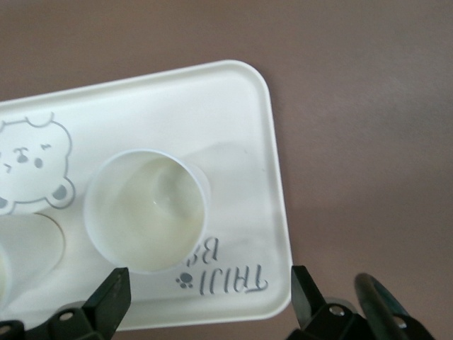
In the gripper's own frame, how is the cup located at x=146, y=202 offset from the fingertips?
left by 2.4 inches, up by 0.9 inches, forward by 3.2 inches

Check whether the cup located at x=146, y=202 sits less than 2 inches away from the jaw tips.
no

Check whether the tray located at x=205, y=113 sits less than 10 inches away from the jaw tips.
yes

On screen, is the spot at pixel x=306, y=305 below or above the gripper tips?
below

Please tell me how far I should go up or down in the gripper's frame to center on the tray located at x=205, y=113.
up by 3.9 inches

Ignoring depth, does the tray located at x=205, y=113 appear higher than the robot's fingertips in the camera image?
yes

